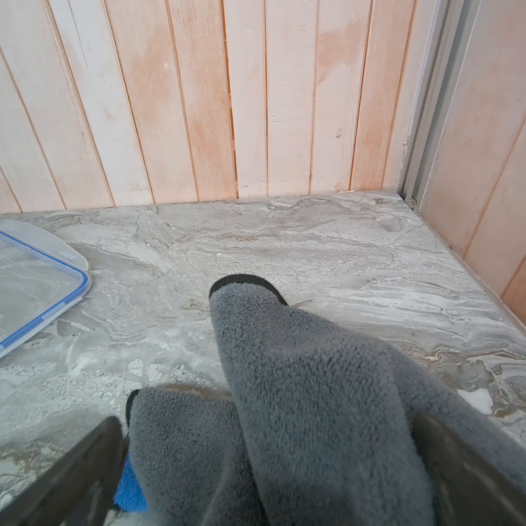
Operator: Camera view: the grey fleece cloth at x=324, y=392 left or right of the gripper? Tell me briefly.
Robot: Hmm, right.
